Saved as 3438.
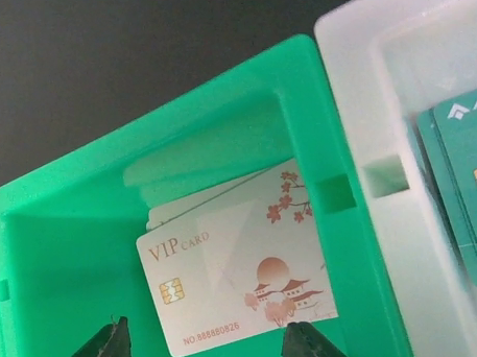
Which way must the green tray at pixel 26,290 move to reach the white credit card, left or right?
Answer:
Right
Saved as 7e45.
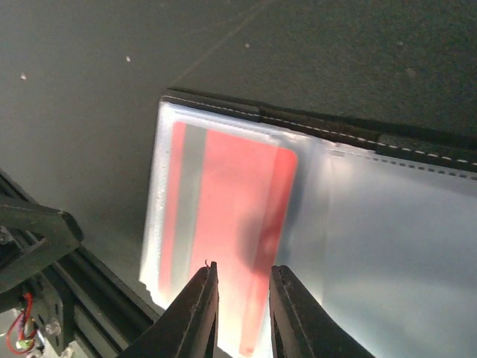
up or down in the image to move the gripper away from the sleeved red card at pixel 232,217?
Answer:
Down
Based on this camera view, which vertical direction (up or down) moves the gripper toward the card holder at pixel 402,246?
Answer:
Up
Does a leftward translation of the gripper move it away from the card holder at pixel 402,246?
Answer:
Yep
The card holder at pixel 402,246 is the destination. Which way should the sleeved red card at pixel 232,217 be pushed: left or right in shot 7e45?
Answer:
Right
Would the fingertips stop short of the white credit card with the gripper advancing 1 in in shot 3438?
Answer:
Yep
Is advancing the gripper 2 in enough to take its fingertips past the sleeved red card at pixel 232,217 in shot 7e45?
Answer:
Yep
